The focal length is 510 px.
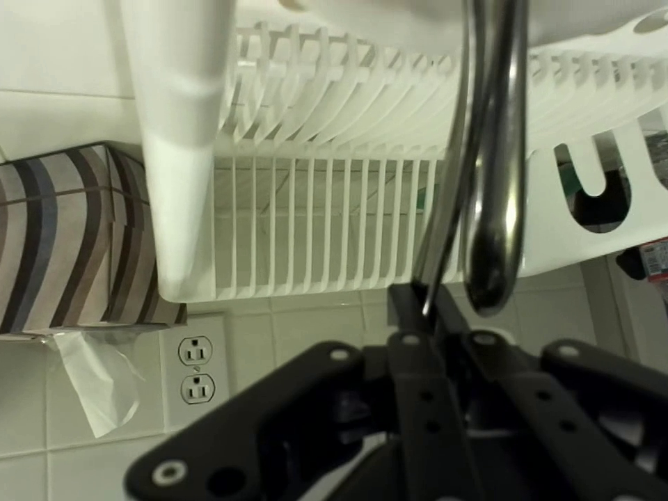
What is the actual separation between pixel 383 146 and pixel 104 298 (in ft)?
0.747

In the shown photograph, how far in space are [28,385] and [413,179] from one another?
0.408 metres

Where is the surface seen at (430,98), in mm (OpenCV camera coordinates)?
(60, -94, 317)

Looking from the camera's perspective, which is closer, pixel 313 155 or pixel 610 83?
pixel 610 83

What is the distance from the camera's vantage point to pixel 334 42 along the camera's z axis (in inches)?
10.52

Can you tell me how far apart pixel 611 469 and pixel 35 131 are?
38.6cm

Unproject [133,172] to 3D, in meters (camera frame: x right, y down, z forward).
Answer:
(-0.158, -0.061, 0.399)

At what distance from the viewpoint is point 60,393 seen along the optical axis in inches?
19.25

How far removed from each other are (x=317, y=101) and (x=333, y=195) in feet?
0.455

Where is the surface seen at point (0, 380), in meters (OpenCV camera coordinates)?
(-0.314, 0.123, 0.476)

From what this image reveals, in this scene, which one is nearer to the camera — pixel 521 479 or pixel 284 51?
pixel 521 479

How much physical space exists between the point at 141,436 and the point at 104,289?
22.3 centimetres

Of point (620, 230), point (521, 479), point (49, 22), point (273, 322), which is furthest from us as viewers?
point (273, 322)

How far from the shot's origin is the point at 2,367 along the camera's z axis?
1.571 feet

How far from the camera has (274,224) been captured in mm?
402

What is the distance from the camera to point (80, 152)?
14.66 inches

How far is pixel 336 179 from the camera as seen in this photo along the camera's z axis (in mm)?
437

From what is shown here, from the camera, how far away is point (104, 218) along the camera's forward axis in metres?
0.361

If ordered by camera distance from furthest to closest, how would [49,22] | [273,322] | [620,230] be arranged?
[273,322] > [620,230] > [49,22]

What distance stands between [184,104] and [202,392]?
0.479 meters

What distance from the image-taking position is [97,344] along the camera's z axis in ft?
1.244

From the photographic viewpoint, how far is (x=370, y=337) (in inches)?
23.99

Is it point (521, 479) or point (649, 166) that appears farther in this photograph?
point (649, 166)
